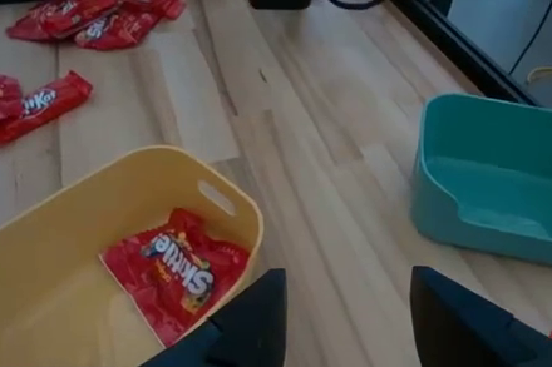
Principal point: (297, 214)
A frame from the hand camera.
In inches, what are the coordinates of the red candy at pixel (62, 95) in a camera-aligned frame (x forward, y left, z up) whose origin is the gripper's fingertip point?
9.2, 8.4, 4.7
